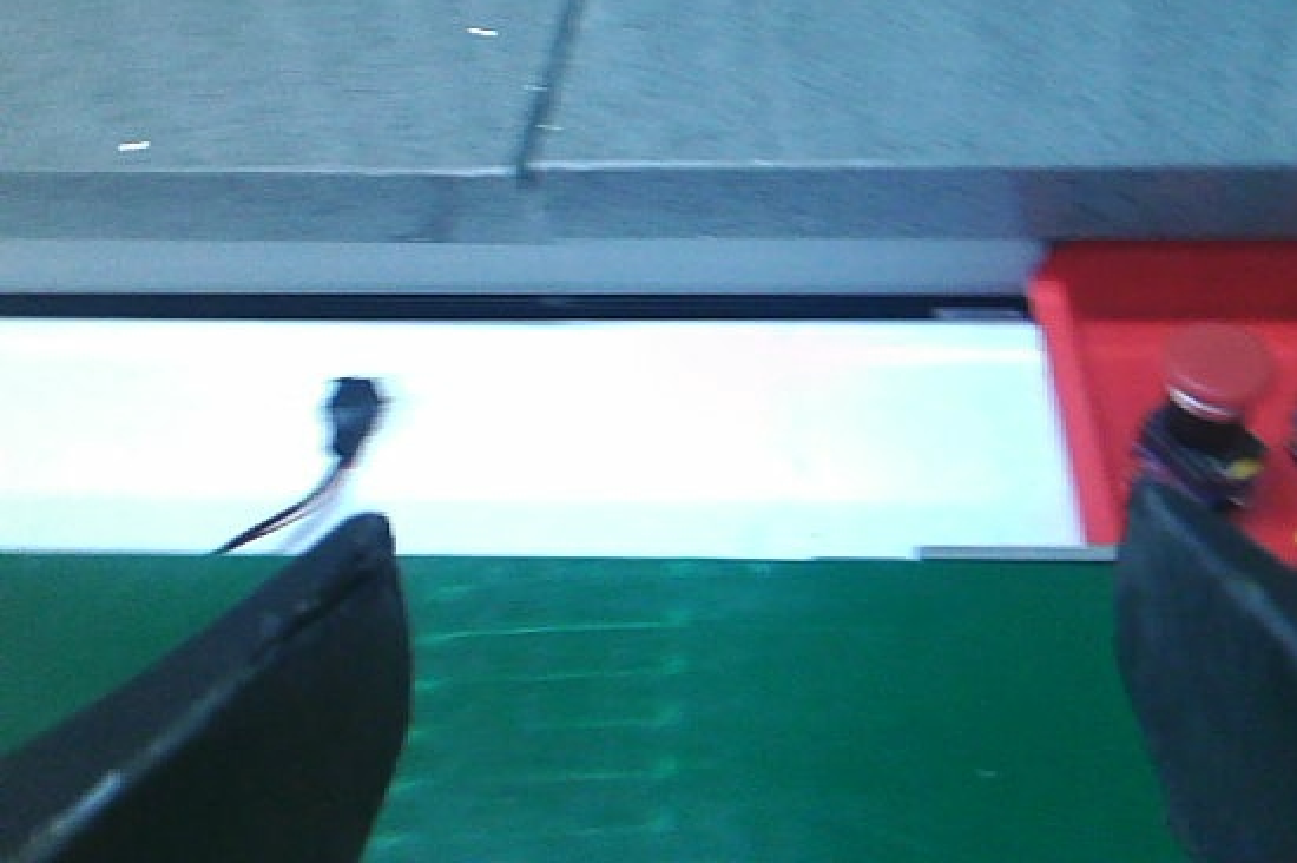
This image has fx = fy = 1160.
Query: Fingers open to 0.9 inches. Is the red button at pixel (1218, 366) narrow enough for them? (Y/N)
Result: N
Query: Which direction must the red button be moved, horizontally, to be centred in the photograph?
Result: left
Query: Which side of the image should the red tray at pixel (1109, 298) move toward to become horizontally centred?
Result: left
